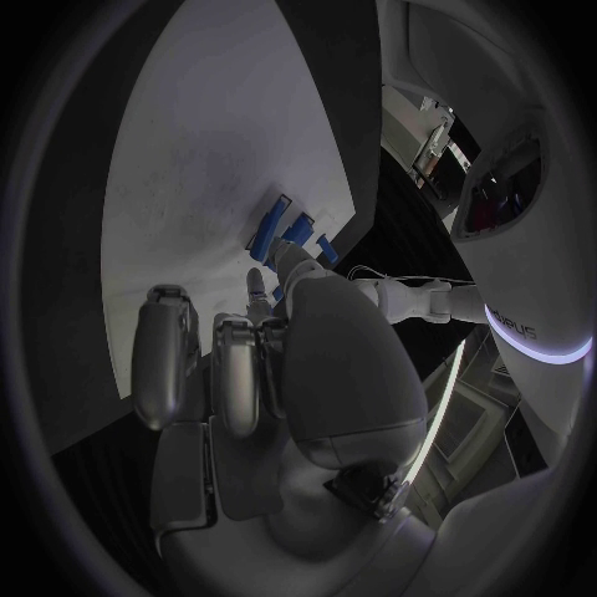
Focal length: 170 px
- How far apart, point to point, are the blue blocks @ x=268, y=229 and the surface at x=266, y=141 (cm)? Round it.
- About 6 cm.
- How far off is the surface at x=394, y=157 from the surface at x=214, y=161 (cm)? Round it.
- roughly 176 cm
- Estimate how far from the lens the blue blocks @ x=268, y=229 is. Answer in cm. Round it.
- Estimated at 14 cm.
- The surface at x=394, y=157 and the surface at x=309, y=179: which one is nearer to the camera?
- Going with the surface at x=309, y=179.
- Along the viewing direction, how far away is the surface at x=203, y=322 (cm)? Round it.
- 20 cm.
